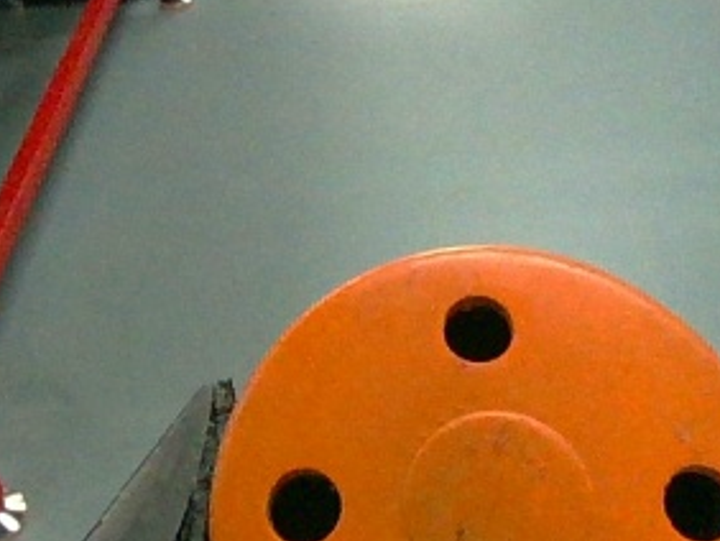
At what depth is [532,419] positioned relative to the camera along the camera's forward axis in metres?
0.08

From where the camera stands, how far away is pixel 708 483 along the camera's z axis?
0.08 meters

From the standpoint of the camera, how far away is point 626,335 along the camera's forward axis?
0.08 meters

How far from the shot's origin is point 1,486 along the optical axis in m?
1.31

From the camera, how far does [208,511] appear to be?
0.260ft

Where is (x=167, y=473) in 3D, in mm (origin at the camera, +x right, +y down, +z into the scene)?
(-15, 16, 83)

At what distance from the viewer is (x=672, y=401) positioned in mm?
78

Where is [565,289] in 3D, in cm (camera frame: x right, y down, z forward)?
(1.6, 0.1, 8.0)

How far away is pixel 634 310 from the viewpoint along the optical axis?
0.08 m

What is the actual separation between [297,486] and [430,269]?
0.02m

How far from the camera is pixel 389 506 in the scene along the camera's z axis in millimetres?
76
